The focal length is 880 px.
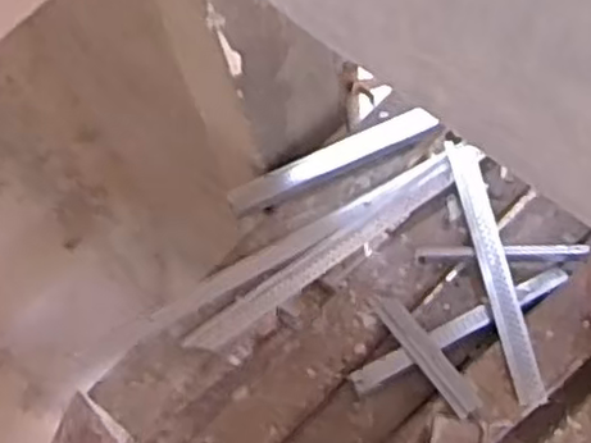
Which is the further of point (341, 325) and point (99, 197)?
point (99, 197)

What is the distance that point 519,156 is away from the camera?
0.747 metres

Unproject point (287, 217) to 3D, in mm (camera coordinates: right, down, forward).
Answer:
(-10, -6, 1359)

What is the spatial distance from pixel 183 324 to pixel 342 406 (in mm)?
259

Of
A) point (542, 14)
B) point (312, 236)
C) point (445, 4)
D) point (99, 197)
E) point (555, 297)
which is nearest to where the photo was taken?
point (542, 14)

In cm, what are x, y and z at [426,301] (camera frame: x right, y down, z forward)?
(19.5, 11.9, 129.4)

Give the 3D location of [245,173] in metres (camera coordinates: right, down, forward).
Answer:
(-0.077, -0.074, 1.415)

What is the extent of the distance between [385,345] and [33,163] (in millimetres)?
1019

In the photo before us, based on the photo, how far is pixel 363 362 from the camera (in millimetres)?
1239

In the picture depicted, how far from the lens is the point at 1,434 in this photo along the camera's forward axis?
92.68 inches

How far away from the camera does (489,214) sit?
1257mm

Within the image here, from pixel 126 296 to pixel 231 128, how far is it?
3.974 ft

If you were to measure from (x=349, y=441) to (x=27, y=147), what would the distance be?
105.1cm

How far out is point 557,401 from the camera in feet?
3.785

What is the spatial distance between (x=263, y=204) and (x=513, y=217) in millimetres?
385

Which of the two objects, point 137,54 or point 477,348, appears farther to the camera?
point 137,54

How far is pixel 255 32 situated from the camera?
1.130 m

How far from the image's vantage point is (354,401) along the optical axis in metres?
1.210

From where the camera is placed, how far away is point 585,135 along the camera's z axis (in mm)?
657

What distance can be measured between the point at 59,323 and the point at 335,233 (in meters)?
1.224

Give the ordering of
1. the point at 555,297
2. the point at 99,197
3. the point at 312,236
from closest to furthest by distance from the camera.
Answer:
1. the point at 555,297
2. the point at 312,236
3. the point at 99,197

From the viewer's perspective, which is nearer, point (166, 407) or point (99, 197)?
point (166, 407)

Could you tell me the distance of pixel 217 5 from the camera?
1.051 metres
